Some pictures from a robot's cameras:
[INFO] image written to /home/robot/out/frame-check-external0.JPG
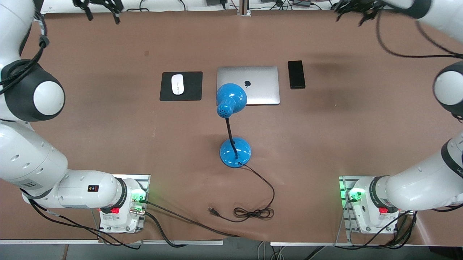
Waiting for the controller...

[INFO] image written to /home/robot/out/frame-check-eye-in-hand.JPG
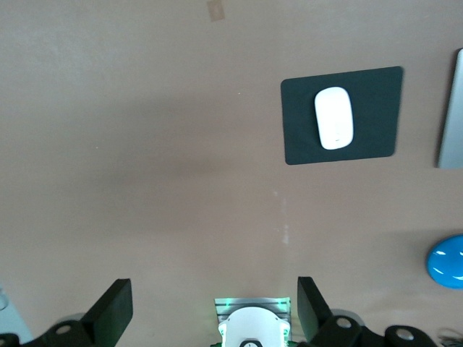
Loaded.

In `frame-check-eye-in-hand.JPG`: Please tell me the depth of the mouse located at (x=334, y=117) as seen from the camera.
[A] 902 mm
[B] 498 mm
[B]

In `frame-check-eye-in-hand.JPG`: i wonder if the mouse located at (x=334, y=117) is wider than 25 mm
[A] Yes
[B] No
[A]

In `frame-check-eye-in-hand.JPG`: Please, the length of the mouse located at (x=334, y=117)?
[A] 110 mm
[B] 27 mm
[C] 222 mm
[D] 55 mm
[A]

